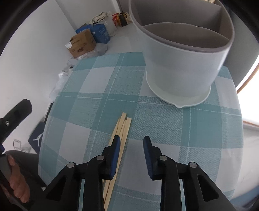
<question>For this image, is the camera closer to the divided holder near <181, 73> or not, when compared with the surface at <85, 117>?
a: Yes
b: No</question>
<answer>a</answer>
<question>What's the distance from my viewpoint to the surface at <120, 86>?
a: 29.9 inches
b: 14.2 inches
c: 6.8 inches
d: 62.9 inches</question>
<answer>c</answer>
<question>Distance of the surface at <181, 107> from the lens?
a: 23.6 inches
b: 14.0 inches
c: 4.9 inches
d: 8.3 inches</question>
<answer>c</answer>
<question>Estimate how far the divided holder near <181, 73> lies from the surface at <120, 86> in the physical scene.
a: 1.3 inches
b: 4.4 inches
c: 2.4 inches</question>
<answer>b</answer>
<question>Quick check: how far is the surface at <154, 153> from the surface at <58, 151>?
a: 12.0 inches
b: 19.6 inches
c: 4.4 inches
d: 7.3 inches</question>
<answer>d</answer>
